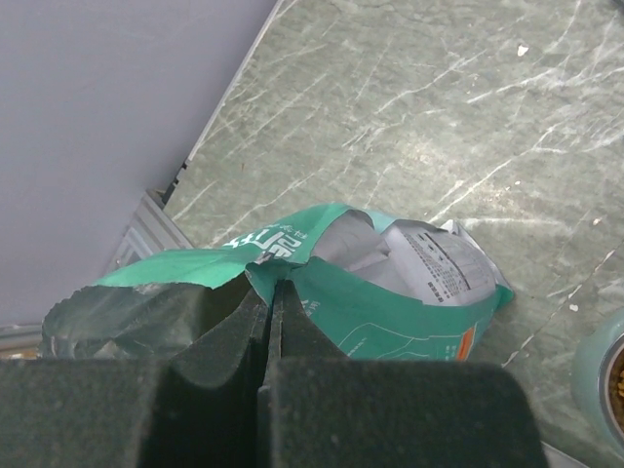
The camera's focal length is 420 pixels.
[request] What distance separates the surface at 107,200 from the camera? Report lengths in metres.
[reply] 0.659
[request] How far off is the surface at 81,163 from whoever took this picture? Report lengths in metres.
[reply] 0.588
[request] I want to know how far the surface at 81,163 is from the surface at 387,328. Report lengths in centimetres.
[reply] 55.2
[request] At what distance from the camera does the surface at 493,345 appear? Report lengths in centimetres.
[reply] 42.9
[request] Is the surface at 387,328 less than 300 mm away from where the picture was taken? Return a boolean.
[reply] true
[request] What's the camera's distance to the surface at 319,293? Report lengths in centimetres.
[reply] 16.6
